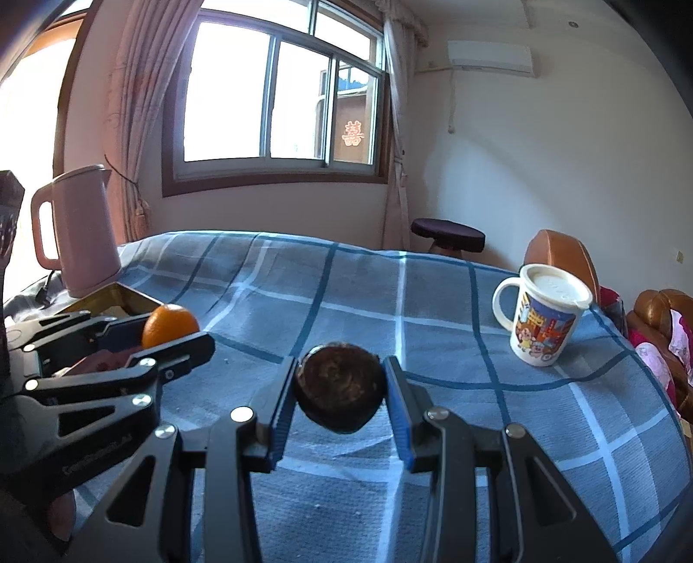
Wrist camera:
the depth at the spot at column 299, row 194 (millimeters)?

The spot at column 299, row 194 is at a depth of 1571mm.

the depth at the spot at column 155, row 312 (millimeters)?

The spot at column 155, row 312 is at a depth of 127mm.

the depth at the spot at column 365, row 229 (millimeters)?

The spot at column 365, row 229 is at a depth of 2232mm.

